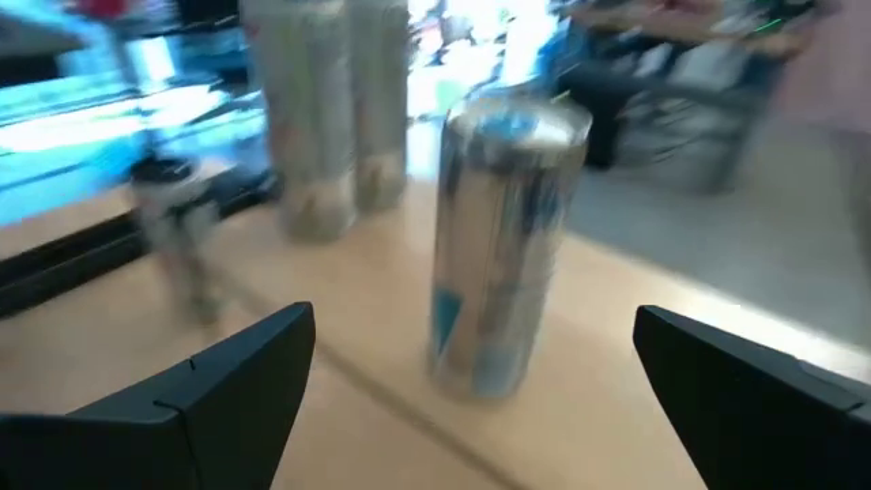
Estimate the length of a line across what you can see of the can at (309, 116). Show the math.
True size ≈ 5.2 cm
Endpoints: (267, 123), (353, 110)
Apparent size = √((353 − 267)² + (123 − 110)²) = 87 px
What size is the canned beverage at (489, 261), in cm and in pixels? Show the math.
True size ≈ 13.3 cm
Endpoints: (464, 393), (522, 99)
Apparent size = √((522 − 464)² + (393 − 99)²) = 300 px
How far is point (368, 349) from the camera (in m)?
0.239
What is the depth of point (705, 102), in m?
2.452
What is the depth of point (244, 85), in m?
2.466
